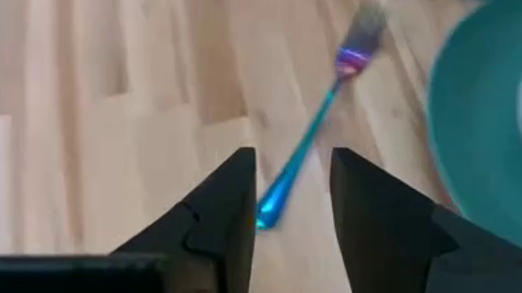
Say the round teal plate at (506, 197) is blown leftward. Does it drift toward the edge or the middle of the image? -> the middle
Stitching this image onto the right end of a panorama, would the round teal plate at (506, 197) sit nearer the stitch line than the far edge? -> no
